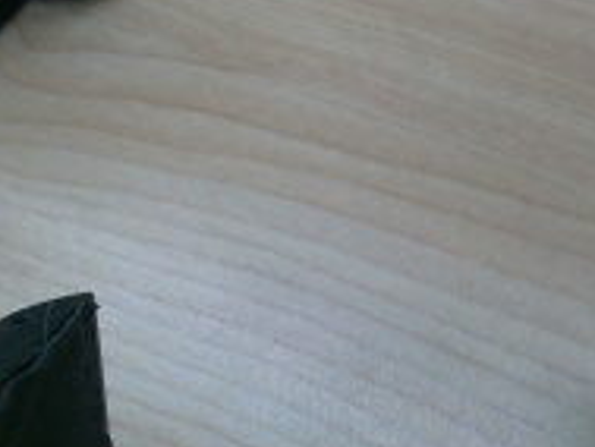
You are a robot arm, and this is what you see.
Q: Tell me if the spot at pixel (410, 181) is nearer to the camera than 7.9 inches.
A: Yes
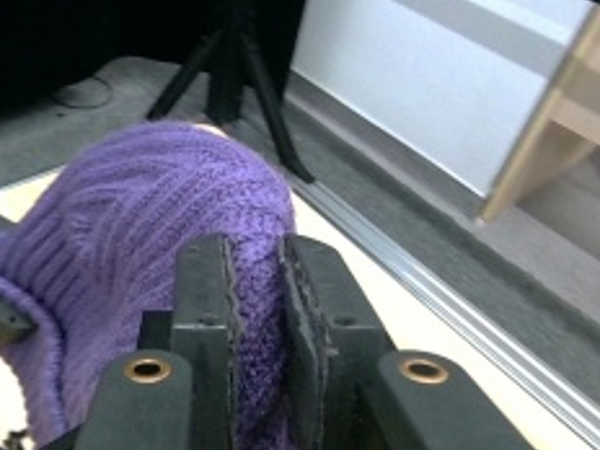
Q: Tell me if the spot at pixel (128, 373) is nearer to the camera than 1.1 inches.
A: No
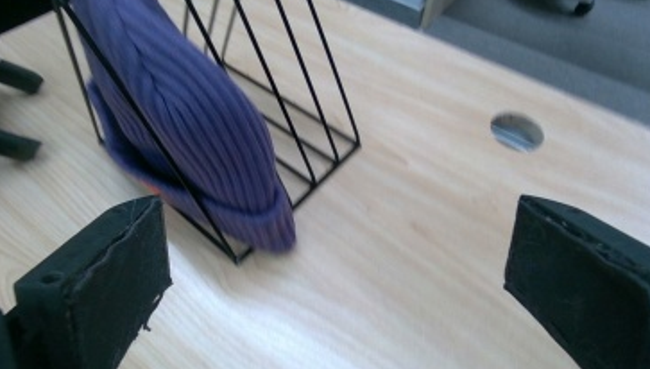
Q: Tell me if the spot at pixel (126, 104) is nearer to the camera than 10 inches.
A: Yes
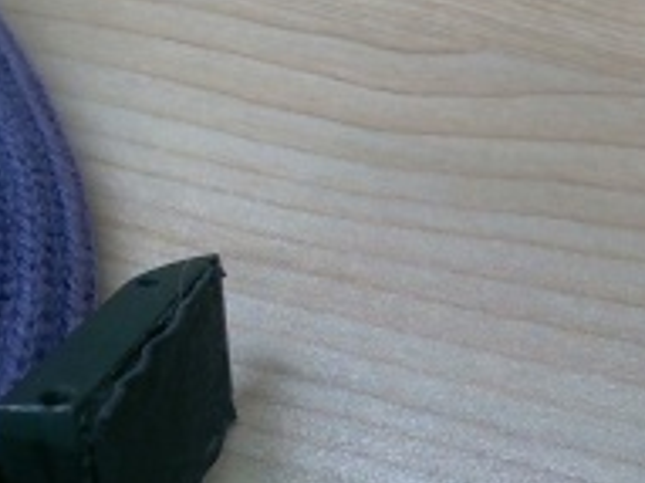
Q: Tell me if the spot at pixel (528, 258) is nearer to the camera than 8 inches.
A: Yes
